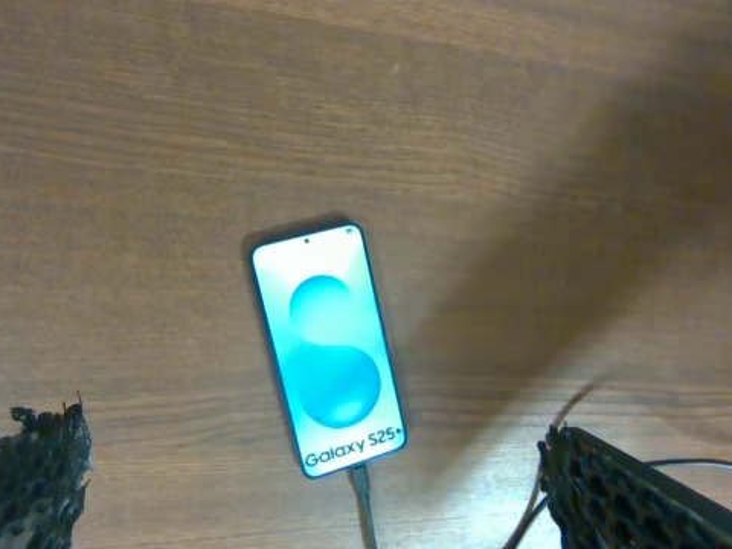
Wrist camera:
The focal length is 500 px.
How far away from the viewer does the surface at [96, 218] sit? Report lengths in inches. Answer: It's about 11.0 inches away.
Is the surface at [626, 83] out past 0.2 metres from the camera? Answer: Yes
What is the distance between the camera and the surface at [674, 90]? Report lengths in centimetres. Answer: Looks like 42.2 centimetres.
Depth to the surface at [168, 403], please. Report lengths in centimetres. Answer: Close to 29.7 centimetres.
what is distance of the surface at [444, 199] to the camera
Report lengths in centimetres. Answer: The camera is 35.5 centimetres from the surface at [444, 199].
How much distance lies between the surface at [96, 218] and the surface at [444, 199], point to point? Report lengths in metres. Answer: About 0.228 metres, straight-line.
